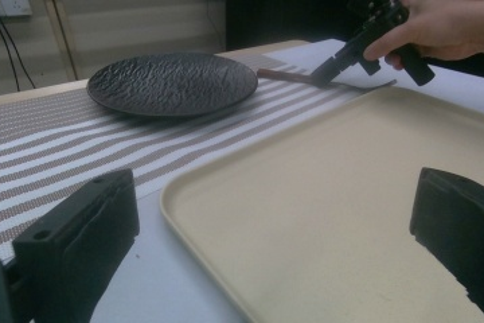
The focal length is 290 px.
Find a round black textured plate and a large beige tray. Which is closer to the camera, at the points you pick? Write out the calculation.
Round black textured plate: pixel (179, 84), depth ≈ 39.8 cm
Large beige tray: pixel (289, 214), depth ≈ 21.9 cm
Depths: 21.9 < 39.8
Closer to the camera: large beige tray
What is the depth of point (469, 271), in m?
0.072
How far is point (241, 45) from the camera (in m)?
1.626
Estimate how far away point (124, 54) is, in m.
1.482
